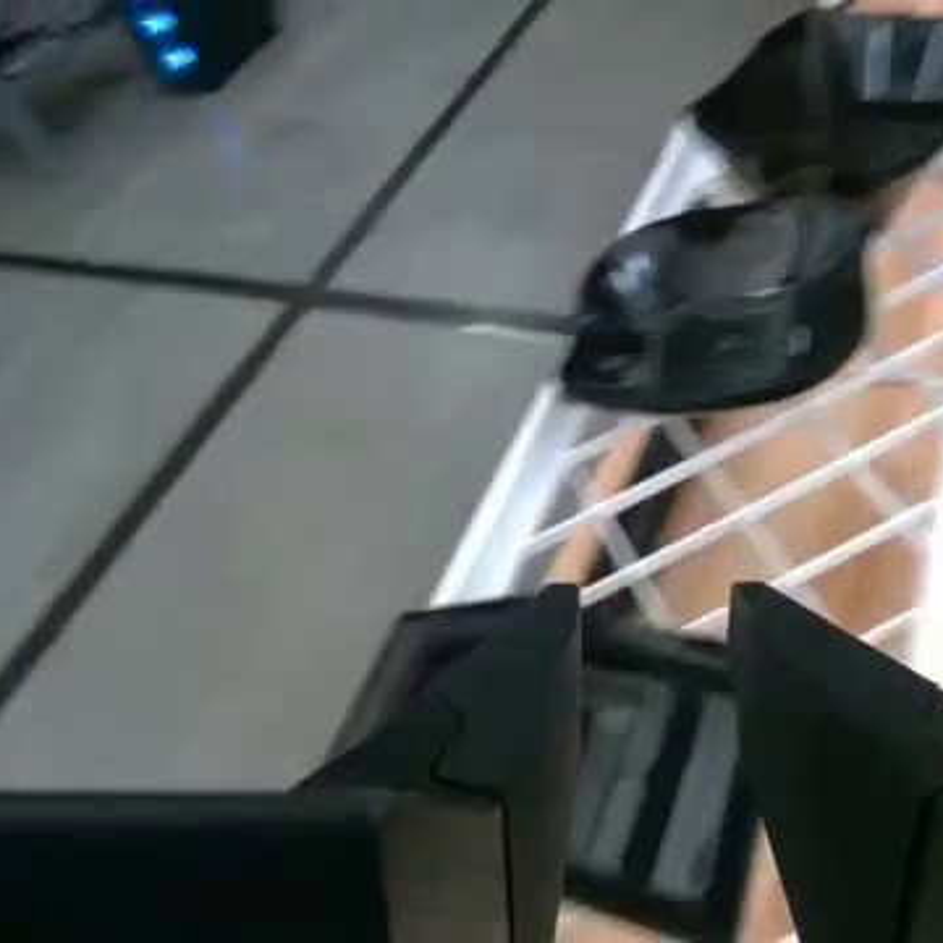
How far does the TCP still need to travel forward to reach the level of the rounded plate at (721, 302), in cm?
16.9 cm.

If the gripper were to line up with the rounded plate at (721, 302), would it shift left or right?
Right.

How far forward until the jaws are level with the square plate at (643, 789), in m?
0.058 m.

